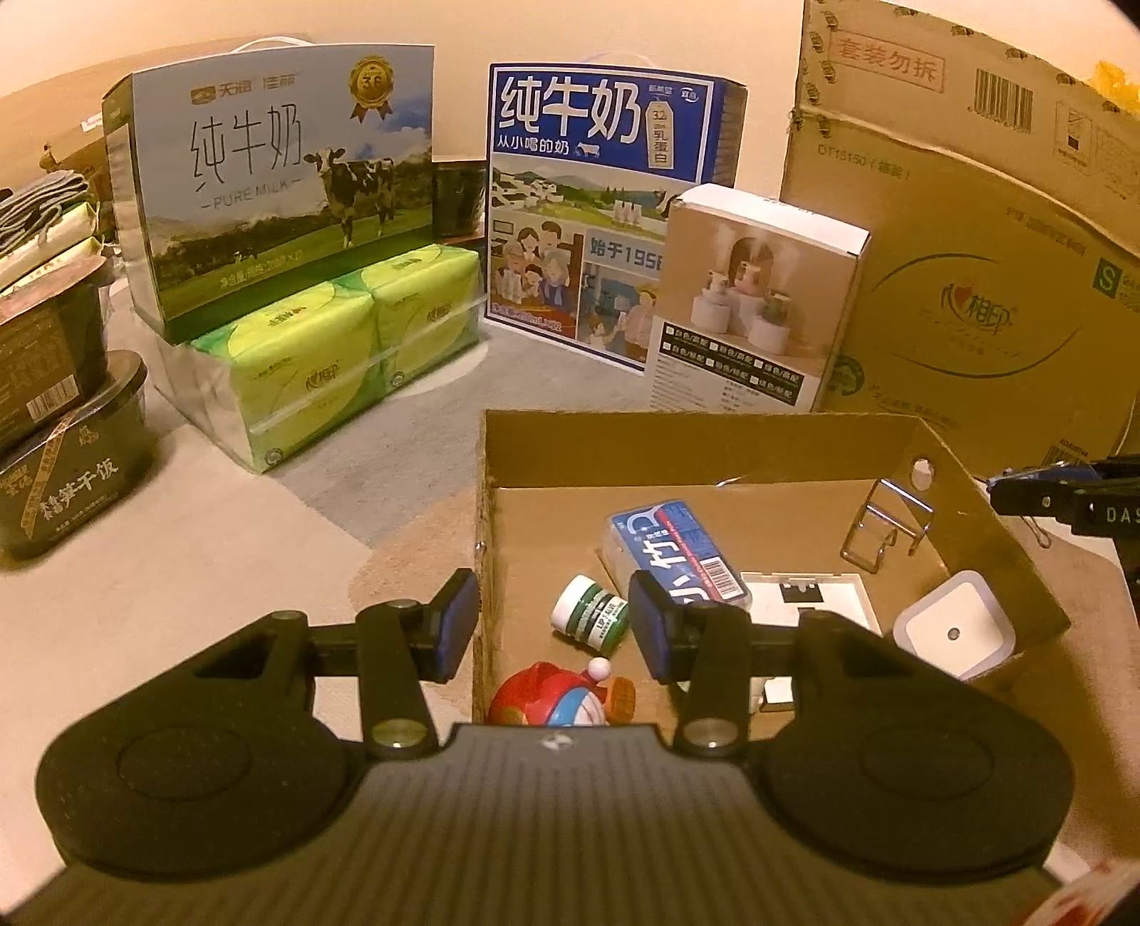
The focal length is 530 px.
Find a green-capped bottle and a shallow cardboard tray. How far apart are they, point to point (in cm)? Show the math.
Green-capped bottle: pixel (592, 617), depth ≈ 24.5 cm
Shallow cardboard tray: pixel (699, 449), depth ≈ 34.4 cm
Offset across the image ≈ 11.1 cm
Depth offset = 34.4 − 24.5 = 9.9 cm
Total distance = √(offset across the image² + depth offset²) = √(11.1² + 9.9²) = 14.9 cm
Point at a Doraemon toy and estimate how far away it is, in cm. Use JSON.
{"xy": [553, 702], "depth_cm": 17.3}
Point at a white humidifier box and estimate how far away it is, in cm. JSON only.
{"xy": [756, 314], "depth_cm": 32.6}
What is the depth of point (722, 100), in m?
0.329
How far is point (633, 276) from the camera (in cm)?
45.1
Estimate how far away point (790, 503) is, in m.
0.356
